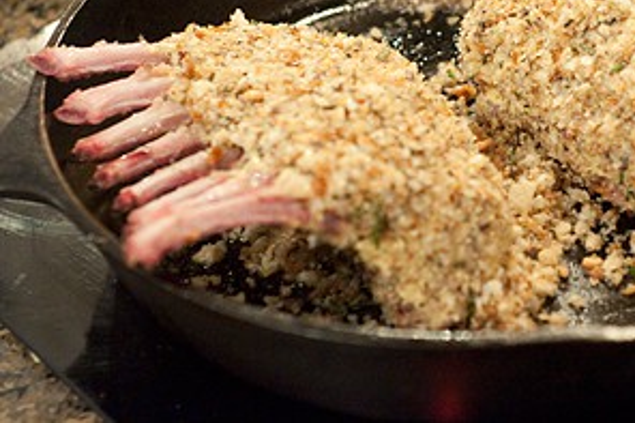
* **sensor-to-skillet rim distance:** 549 millimetres
